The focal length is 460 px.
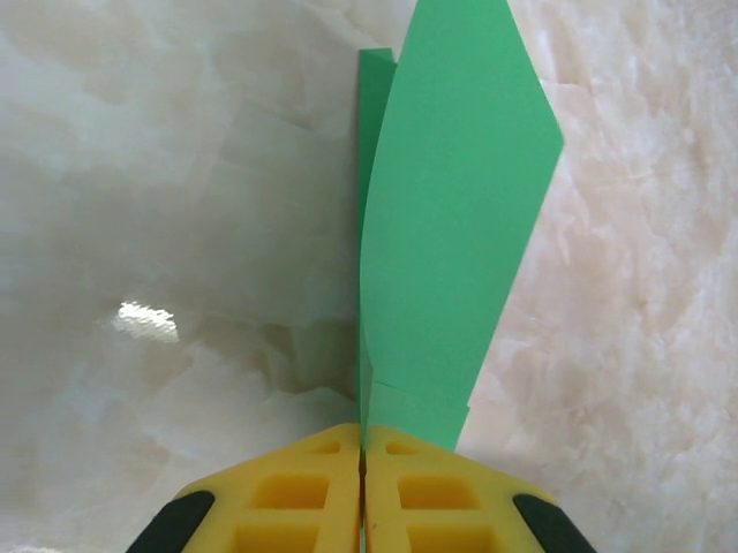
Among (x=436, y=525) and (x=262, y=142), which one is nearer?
(x=436, y=525)

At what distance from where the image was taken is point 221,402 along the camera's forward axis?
0.436 feet

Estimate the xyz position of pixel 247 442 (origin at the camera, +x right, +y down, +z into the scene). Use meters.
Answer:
(-0.035, 0.049, 0.137)

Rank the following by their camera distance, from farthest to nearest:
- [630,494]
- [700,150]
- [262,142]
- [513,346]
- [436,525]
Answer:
[700,150], [630,494], [513,346], [262,142], [436,525]

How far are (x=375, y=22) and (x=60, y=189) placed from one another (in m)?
0.118

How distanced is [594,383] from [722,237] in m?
0.198

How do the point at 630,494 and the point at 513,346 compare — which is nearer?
the point at 513,346

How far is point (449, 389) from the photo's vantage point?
120 millimetres

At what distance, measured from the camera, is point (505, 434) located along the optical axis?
20.3 centimetres

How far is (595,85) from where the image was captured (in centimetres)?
24.3

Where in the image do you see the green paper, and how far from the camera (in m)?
(450, 230), 0.112 m

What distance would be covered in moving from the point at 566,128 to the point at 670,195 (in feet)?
0.389

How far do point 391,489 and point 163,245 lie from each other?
9.2cm

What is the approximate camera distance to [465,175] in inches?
4.45

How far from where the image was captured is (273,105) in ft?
0.462

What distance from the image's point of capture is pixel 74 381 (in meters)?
0.112

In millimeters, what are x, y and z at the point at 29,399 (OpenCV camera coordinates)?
(-79, 28, 107)

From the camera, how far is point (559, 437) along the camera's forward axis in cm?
22.5
